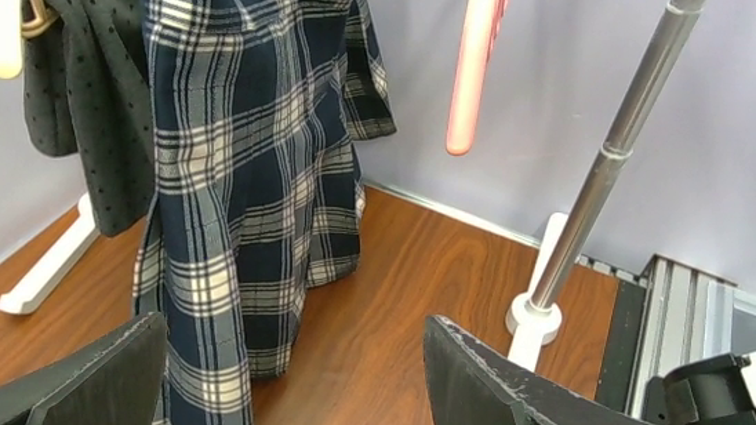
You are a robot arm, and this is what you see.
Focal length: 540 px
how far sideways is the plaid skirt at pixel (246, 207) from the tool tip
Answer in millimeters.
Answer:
Probably 50 millimeters to the left.
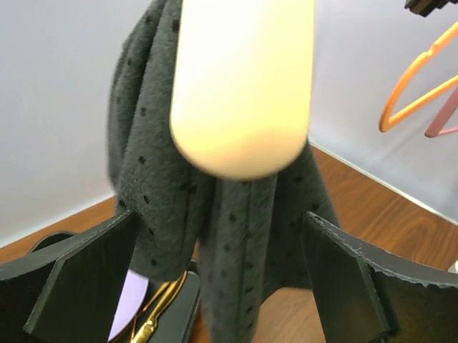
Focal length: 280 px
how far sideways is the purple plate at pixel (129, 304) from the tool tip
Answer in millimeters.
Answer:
Probably 159 millimeters to the left.
